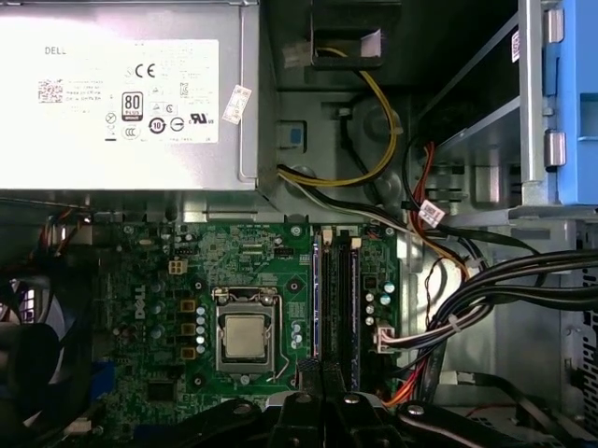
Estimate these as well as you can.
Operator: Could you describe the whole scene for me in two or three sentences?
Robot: An open metal computer case holds a green circuit board with a square silver chip in the middle and upright memory slots to its right. A large silver box with a white label sits at the upper left, a black fan is at the left edge, and bundles of mostly black cables run across the right side. A bright blue plastic piece is at the upper right, and a dark gripper pokes in from the bottom.
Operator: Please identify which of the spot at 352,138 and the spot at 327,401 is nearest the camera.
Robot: The spot at 327,401
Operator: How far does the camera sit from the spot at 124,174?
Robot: 150 millimeters
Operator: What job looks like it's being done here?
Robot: Working on a computer's internal parts
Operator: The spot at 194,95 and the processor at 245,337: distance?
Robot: 191 millimeters
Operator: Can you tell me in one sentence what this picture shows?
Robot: It shows the inside of an opened desktop computer seen from above, with a dark gripper reaching in from the bottom edge.
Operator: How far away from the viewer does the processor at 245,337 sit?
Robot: 282 millimeters
